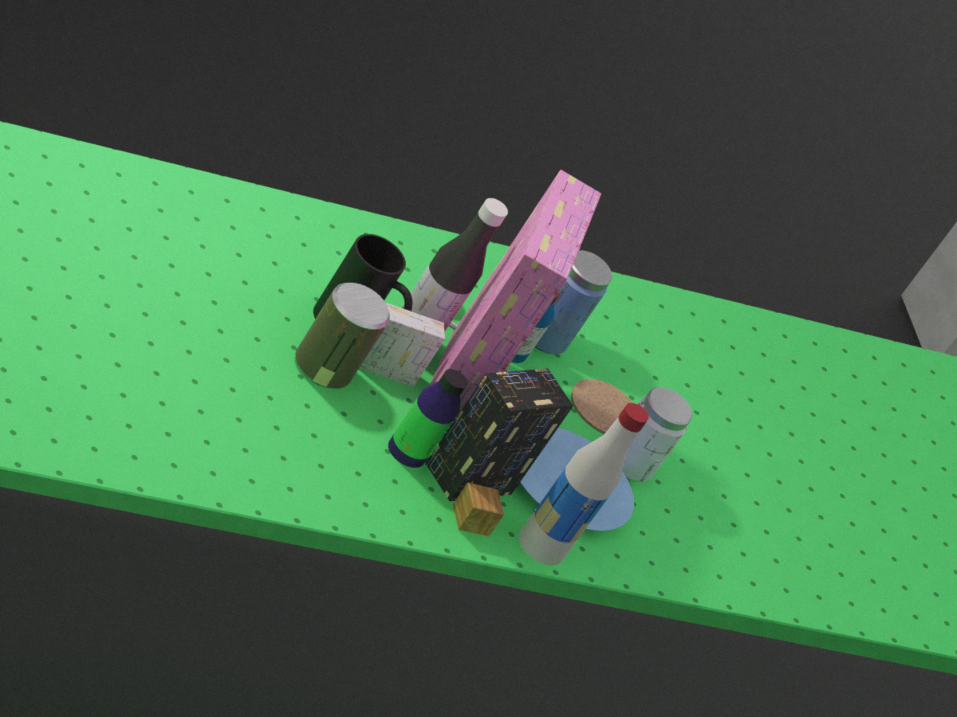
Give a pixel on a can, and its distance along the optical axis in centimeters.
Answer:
(342, 335), 418.3 centimeters

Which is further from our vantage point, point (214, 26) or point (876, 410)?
point (214, 26)

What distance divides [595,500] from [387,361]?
1.072 ft

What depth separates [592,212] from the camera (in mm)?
4235

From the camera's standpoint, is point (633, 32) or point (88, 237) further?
point (633, 32)

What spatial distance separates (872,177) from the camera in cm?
640.2

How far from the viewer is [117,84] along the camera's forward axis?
5.529 meters

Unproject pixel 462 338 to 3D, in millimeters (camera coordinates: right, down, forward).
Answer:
(-19, -23, 4265)

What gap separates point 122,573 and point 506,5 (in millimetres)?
1788

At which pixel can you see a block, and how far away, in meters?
(478, 509), 4.148 meters

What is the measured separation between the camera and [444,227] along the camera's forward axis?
18.604 feet

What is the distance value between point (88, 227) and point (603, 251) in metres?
1.725

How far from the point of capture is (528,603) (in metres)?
5.116

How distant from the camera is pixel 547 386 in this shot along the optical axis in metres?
4.171

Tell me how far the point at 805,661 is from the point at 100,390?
1618 mm

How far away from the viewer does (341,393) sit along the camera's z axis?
4.243 meters

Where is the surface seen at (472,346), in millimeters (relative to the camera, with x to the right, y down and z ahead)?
(-7, -13, 4195)

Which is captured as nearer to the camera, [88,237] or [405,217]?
[88,237]

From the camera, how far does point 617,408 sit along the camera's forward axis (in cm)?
447.6
